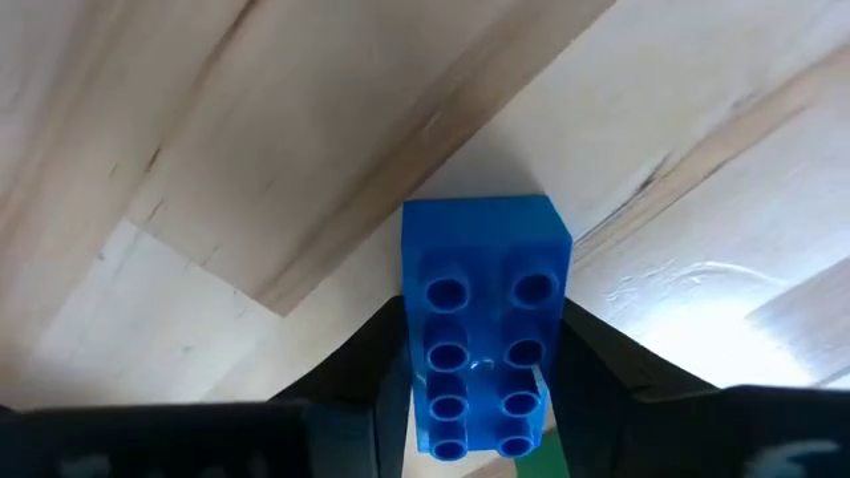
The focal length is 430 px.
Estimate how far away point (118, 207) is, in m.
0.086
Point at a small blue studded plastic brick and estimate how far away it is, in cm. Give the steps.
Location: (485, 325)
Endpoints: (408, 330), (559, 325)
Apparent size = √((559 - 408)² + (330 - 325)²) = 151 px
True size ≈ 3.0 cm
Depth = focal length · true size / apparent size = 430 · 3.0 / 151 = 8.5 cm
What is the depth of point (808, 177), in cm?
8.5
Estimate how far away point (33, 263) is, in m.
0.088
